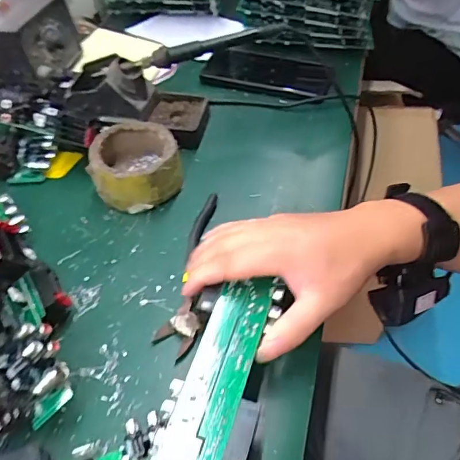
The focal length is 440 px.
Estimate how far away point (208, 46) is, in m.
0.468
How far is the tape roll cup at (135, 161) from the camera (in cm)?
44.4
